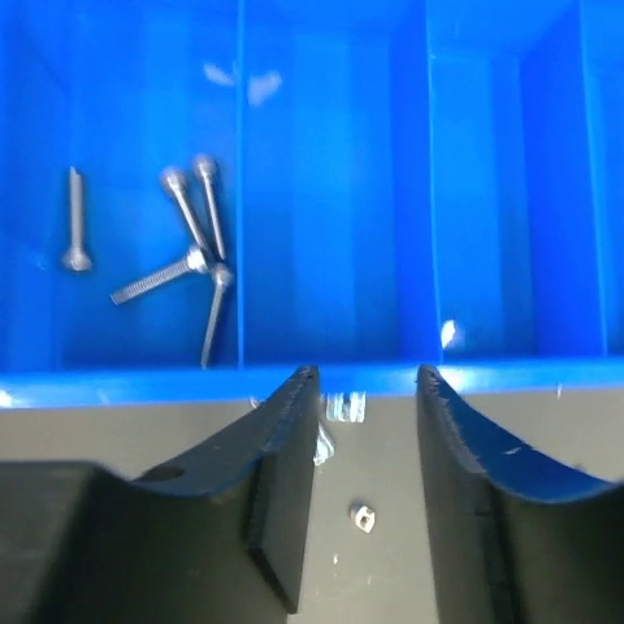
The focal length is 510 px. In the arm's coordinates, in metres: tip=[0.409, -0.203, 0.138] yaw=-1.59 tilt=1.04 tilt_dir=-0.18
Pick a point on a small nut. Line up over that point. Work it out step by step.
Small nut: pixel (363, 516)
Spot straight below the gripper: (342, 380)
Error right in the image ~ 0.029 m
Error up in the image ~ -0.067 m
Image right, in the arm's axes = (cos(yaw), sin(yaw)) = (cos(-1.59), sin(-1.59)) = (-0.019, -1.000)
Image up, in the arm's axes = (-sin(yaw), cos(yaw)) = (1.000, -0.019)
Move = error right * image right + error up * image up = 0.029 * (-0.019, -1.000) + (-0.067) * (1.000, -0.019) = (-0.068, -0.028) m
New position = tip + move = (0.409, -0.203) + (-0.068, -0.028) = (0.341, -0.231) m
Distance to move = sqrt((-0.068)**2 + (-0.028)**2) = 0.074 m
Lined up already (within 0.02 m)? 0.074 >= 0.02, so no
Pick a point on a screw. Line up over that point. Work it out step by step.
Screw: pixel (195, 263)
Spot straight below the gripper: (342, 380)
Error right in the image ~ -0.057 m
Error up in the image ~ 0.056 m
Image right, in the arm's axes = (cos(yaw), sin(yaw)) = (cos(-1.59), sin(-1.59)) = (-0.019, -1.000)
Image up, in the arm's axes = (-sin(yaw), cos(yaw)) = (1.000, -0.019)
Move = error right * image right + error up * image up = -0.057 * (-0.019, -1.000) + 0.056 * (1.000, -0.019) = (0.057, 0.056) m
New position = tip + move = (0.409, -0.203) + (0.057, 0.056) = (0.466, -0.147) m
Distance to move = sqrt(0.057**2 + 0.056**2) = 0.080 m
Lined up already (within 0.02 m)? 0.080 >= 0.02, so no
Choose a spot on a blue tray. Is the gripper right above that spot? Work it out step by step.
Blue tray: pixel (507, 194)
Spot straight below the gripper: (342, 380)
Error right in the image ~ 0.111 m
Error up in the image ~ 0.108 m
Image right, in the arm's axes = (cos(yaw), sin(yaw)) = (cos(-1.59), sin(-1.59)) = (-0.019, -1.000)
Image up, in the arm's axes = (-sin(yaw), cos(yaw)) = (1.000, -0.019)
Move = error right * image right + error up * image up = 0.111 * (-0.019, -1.000) + 0.108 * (1.000, -0.019) = (0.106, -0.113) m
New position = tip + move = (0.409, -0.203) + (0.106, -0.113) = (0.515, -0.316) m
Distance to move = sqrt(0.106**2 + (-0.113)**2) = 0.155 m
Lined up (within 0.02 m)? 0.155 >= 0.02, so no
